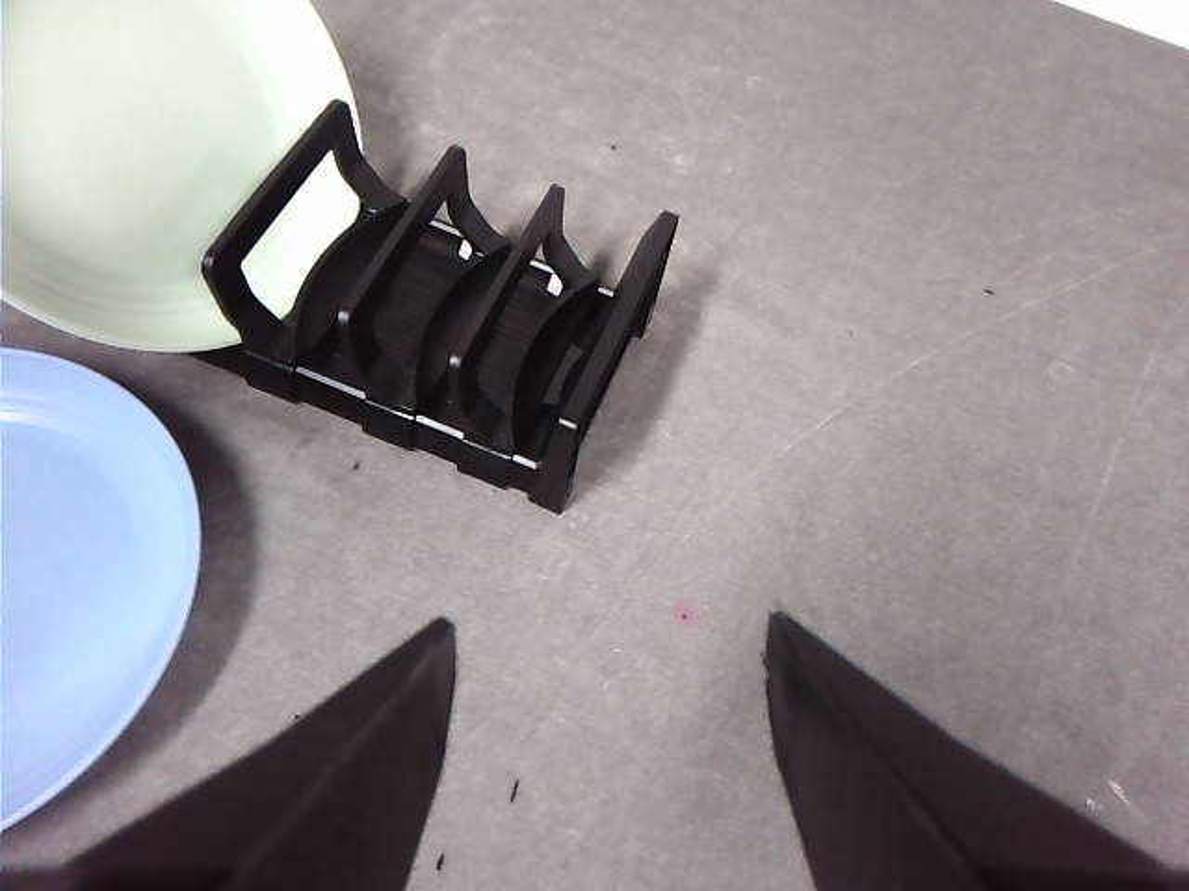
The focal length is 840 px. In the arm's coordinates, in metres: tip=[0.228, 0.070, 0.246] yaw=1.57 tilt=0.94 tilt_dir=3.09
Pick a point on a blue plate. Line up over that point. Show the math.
Blue plate: pixel (97, 496)
Where the gripper would land: (562, 843)
Offset right in the image ≈ -0.197 m
Offset up in the image ≈ 0.124 m
Image right, in the arm's axes = (cos(yaw), sin(yaw)) = (cos(1.57), sin(1.57)) = (0.001, 1.000)
Image up, in the arm's axes = (-sin(yaw), cos(yaw)) = (-1.000, 0.001)
Move = offset right × image right + offset up × image up = -0.197 × (0.001, 1.000) + 0.124 × (-1.000, 0.001) = (-0.124, -0.197) m
Goal = tip + move = (0.228, 0.070) + (-0.124, -0.197) = (0.104, -0.127) m
Length of the move = √((-0.124)² + (-0.197)²) = 0.233 m
Already lined up (within 0.02 m)? 0.233 ≥ 0.02, so no
